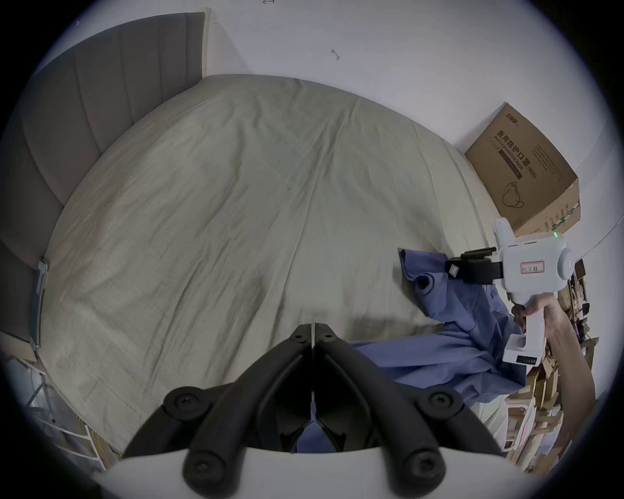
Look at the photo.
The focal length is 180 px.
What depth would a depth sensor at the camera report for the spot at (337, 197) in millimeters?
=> around 274 millimetres
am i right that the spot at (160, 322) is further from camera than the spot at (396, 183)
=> no
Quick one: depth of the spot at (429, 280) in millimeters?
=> around 221 millimetres
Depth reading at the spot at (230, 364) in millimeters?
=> around 147 millimetres
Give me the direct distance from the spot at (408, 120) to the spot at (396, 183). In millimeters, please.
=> around 642 millimetres
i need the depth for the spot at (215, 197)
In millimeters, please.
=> around 223 millimetres
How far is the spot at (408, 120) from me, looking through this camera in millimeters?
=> around 656 millimetres
